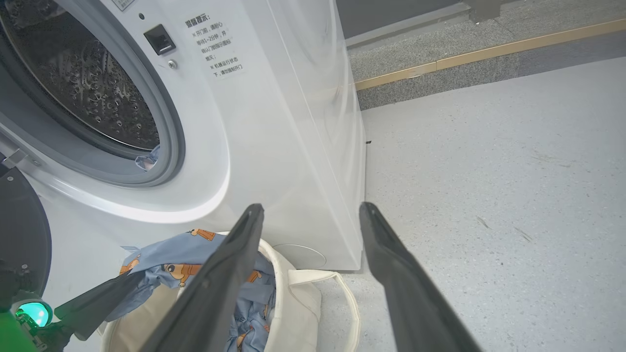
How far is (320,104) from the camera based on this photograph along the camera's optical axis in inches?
12.40

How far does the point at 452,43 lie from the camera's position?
2.642ft

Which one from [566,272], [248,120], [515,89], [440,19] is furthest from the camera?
[440,19]

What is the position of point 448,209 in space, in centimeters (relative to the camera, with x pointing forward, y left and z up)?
(51.6, -29.7, -7.5)

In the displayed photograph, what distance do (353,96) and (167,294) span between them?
571mm

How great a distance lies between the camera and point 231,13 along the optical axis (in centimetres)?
17.5

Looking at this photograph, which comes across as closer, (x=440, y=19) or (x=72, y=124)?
(x=72, y=124)

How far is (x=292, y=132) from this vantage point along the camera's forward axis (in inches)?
9.58

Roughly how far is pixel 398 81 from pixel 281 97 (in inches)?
28.94

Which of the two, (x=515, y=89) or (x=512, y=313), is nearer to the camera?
(x=512, y=313)

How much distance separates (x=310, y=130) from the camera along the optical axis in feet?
0.900

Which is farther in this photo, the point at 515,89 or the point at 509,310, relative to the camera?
the point at 515,89

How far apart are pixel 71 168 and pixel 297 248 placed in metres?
0.409

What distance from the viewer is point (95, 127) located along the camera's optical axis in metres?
0.437

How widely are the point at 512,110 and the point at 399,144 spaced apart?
318 millimetres

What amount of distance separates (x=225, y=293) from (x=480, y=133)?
757 mm

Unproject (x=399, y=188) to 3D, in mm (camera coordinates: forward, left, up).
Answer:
(599, -222, -36)

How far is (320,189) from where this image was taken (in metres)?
0.302

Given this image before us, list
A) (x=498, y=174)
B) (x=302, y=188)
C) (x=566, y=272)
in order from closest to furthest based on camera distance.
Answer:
(x=302, y=188) → (x=566, y=272) → (x=498, y=174)

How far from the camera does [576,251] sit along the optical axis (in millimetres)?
376

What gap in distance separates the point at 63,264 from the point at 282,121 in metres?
1.179

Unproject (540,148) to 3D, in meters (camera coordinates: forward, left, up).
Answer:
(0.535, -0.530, 0.059)

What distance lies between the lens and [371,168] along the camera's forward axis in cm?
68.3
